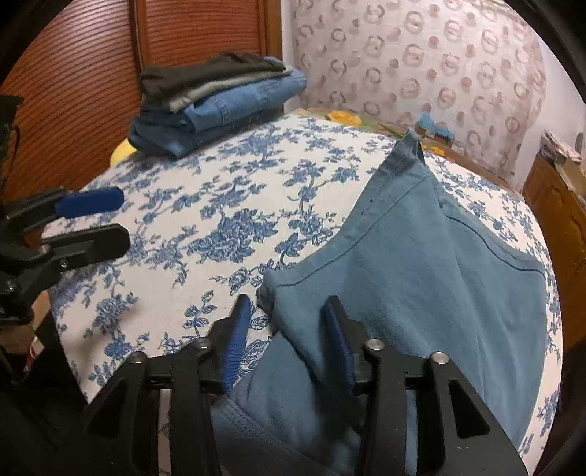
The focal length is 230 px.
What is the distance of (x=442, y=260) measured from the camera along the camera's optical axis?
0.399ft

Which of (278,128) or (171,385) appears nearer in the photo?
(171,385)

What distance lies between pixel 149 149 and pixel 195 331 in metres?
0.29

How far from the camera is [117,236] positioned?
0.09 meters

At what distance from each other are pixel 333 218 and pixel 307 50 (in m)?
2.20

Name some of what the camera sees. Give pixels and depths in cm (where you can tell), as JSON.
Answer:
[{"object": "wooden slatted door", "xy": [73, 92]}, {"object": "blue floral cover", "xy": [205, 234], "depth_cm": 17.6}]

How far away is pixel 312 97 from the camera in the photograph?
1852 millimetres

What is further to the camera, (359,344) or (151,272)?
(151,272)

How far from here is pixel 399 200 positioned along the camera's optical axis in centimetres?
15.6

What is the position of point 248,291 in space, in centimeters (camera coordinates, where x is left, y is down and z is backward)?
(2.5, 3.1, -14.1)

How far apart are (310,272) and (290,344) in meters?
0.04

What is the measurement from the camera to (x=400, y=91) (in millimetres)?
1375

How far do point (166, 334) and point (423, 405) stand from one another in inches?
5.51

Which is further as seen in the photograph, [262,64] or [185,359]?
[262,64]

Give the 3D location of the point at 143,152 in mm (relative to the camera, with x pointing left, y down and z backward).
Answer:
(252, -159, -316)

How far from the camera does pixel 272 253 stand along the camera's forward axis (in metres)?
0.16

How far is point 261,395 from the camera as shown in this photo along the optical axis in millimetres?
91

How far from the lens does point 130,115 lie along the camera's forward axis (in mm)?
598
